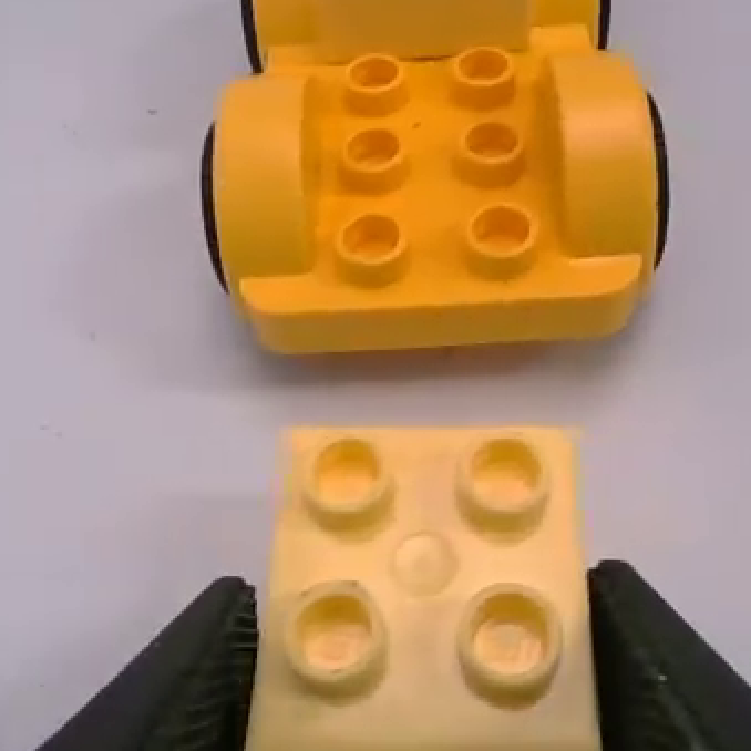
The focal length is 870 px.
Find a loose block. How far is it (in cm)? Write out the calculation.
Position in the image: (424, 741)
Edge pixels: (262, 626), (588, 626)
Size in the image = 588 - 262 = 326 px
True size ≈ 3.1 cm
Depth = focal length × true size / size in the image = 870 × 3.1 / 326 = 8.3 cm
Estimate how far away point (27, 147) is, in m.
0.160
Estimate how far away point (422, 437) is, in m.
0.095
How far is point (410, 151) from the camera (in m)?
0.122
